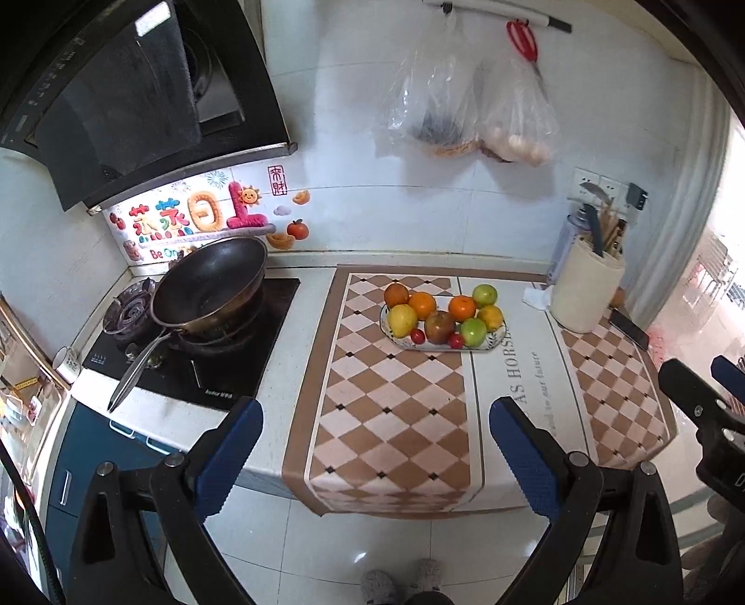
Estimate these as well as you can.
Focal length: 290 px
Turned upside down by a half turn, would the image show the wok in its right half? yes
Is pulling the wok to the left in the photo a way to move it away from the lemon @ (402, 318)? yes
